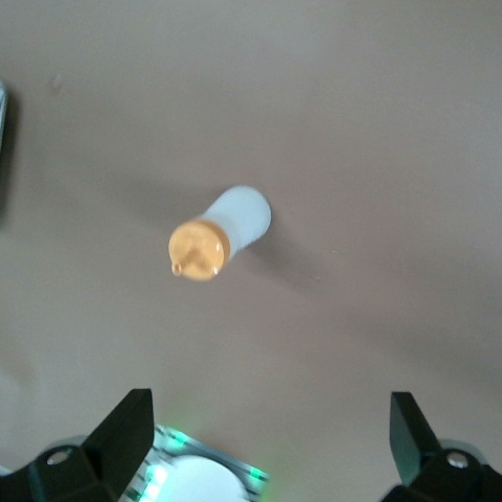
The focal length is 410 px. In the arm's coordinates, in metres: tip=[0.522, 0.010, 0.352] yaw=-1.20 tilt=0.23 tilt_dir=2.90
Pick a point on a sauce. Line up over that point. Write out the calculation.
Sauce: pixel (221, 235)
Where the gripper would land: (328, 215)
Error right in the image ~ -0.086 m
Error up in the image ~ 0.013 m (measured in the arm's xy plane; from this camera angle, the point appears below the landing spot)
Image right, in the arm's axes = (cos(yaw), sin(yaw)) = (cos(-1.20), sin(-1.20)) = (0.362, -0.932)
Image up, in the arm's axes = (-sin(yaw), cos(yaw)) = (0.932, 0.362)
Move = error right * image right + error up * image up = -0.086 * (0.362, -0.932) + 0.013 * (0.932, 0.362) = (-0.019, 0.085) m
Goal = tip + move = (0.522, 0.010) + (-0.019, 0.085) = (0.503, 0.095) m
Length of the move = sqrt((-0.019)**2 + 0.085**2) = 0.087 m
Lined up before moving (within 0.02 m)? 0.087 >= 0.02, so no
